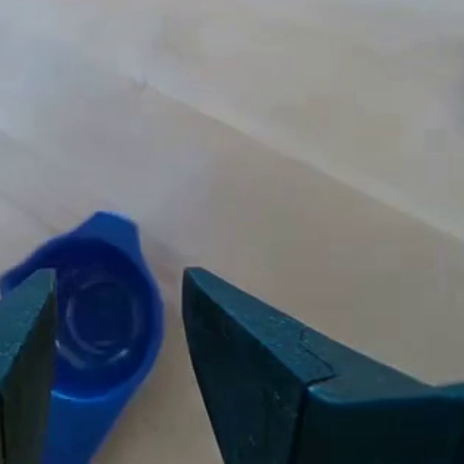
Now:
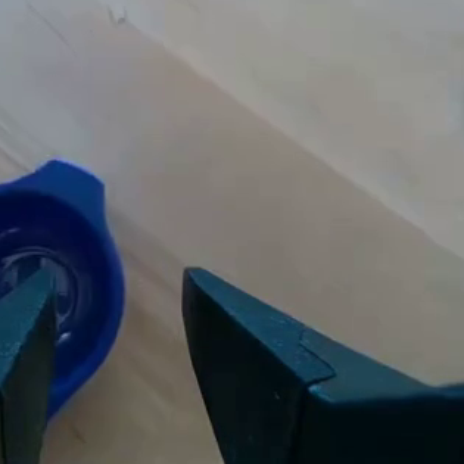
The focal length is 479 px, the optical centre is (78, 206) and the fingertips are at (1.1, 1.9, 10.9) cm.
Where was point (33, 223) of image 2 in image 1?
[90, 261]
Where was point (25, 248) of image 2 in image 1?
[88, 282]
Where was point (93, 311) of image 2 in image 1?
[142, 329]
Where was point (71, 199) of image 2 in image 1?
[113, 241]
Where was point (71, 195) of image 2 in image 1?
[113, 237]
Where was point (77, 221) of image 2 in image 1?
[122, 257]
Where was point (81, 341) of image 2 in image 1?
[136, 356]
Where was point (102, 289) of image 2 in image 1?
[147, 310]
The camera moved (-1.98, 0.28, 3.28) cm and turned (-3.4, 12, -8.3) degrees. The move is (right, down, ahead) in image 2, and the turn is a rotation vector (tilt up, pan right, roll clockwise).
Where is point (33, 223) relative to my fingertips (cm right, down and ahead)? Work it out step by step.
In image 1: (90, 261)
Lens distortion: small
Corrected for the turn = (90, 261) rotated by (3.4, -12, 8.3) degrees = (-17, 227)
Disparity in x = -17 − 33 = -50 px
Pixels from centre = -17 − 78 = -95 px
Depth = (focal length × move right − pixels from centre × move ahead) / disparity = (479 × (-1.98) − (-95) × 3.28) / (-50) = (-948.42 − (-311.6)) / (-50) = -636.82 / (-50) = 12.7 cm
Right of the camera = (x − centre x) × depth / focal length = (33 − 78) × 12.7 / 479 = -1.2 cm
Down from the camera = (y − centre y) × depth / focal length = (223 − 206) × 12.7 / 479 = 0.5 cm
Offset = (right, down, depth) − fingertips = (-1.2, 0.5, 12.7) − (1.1, 1.9, 10.9) = (-2.3, -1.4, 1.8) cm
Between the fingers? no
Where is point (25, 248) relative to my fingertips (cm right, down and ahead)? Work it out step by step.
In image 1: (88, 282)
Lens distortion: small
Corrected for the turn = (88, 282) rotated by (3.4, -12, 8.3) degrees = (-22, 248)
Disparity in x = -22 − 25 = -47 px
Pixels from centre = -22 − 78 = -100 px
Depth = (focal length × move right − pixels from centre × move ahead) / disparity = (479 × (-1.98) − (-100) × 3.28) / (-47) = (-948.42 − (-328)) / (-47) = -620.42 / (-47) = 13.2 cm
Right of the camera = (x − centre x) × depth / focal length = (25 − 78) × 13.2 / 479 = -1.5 cm
Down from the camera = (y − centre y) × depth / focal length = (248 − 206) × 13.2 / 479 = 1.2 cm
Offset = (right, down, depth) − fingertips = (-1.5, 1.2, 13.2) − (1.1, 1.9, 10.9) = (-2.6, -0.7, 2.3) cm
Between the fingers? no
